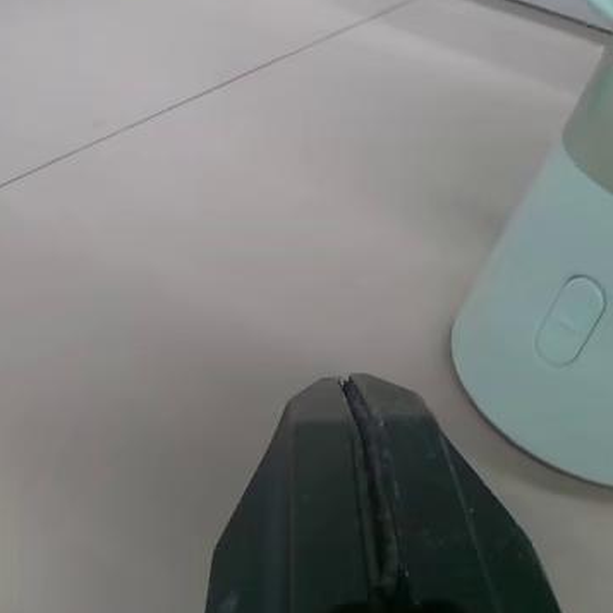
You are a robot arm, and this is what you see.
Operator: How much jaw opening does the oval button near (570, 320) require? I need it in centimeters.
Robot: 1.0 cm
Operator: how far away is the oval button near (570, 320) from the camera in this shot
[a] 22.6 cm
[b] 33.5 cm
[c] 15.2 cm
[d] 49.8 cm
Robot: c
